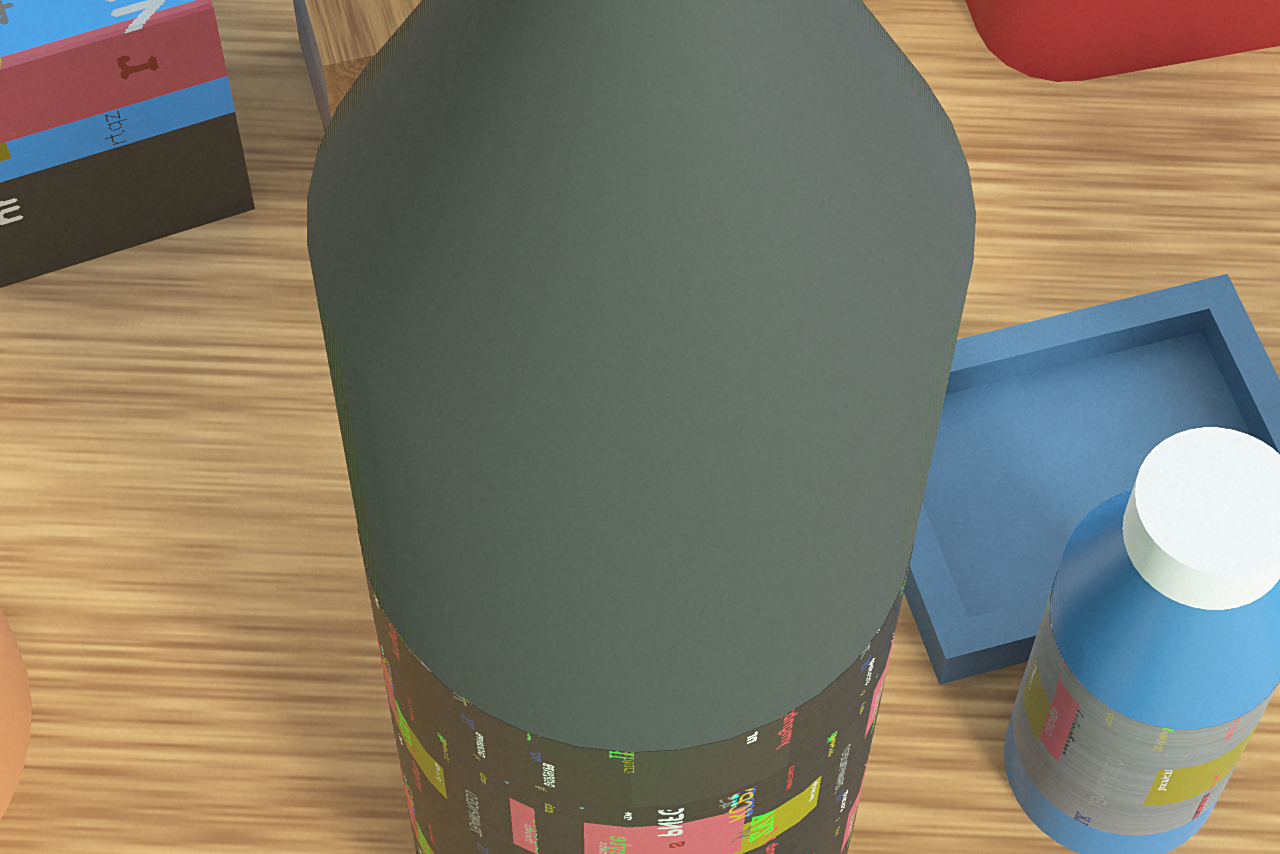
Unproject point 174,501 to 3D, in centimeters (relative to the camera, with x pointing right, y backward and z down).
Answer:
(-10.6, -57.7, 1.7)

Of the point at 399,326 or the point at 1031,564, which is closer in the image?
the point at 399,326

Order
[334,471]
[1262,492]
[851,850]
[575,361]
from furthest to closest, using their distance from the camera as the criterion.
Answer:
1. [334,471]
2. [851,850]
3. [1262,492]
4. [575,361]

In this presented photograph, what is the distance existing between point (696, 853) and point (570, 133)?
165 mm

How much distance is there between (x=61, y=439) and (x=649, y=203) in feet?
1.063

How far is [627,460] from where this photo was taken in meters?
0.310

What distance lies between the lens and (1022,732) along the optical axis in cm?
52.4

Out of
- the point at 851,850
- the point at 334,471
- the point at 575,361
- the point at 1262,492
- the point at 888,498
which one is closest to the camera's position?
the point at 575,361

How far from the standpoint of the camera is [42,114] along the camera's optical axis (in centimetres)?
56.1

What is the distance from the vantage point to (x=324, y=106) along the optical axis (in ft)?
1.986

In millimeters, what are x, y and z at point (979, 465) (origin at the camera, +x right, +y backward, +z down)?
(77, -580, 9)

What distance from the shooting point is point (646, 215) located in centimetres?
29.2

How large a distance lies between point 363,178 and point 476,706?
0.322 ft

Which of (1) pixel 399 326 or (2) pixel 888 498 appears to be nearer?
(1) pixel 399 326

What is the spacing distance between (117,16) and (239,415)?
3.79 inches

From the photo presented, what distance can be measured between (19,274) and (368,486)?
10.92 inches

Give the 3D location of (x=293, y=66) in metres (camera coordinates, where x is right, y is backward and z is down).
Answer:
(-0.087, -0.642, -0.091)

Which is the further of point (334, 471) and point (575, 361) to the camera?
point (334, 471)

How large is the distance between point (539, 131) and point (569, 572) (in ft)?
0.219

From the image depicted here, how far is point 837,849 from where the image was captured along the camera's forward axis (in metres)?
0.469

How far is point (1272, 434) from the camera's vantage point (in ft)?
1.882

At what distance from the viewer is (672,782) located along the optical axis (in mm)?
389

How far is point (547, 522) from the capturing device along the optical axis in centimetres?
32.1
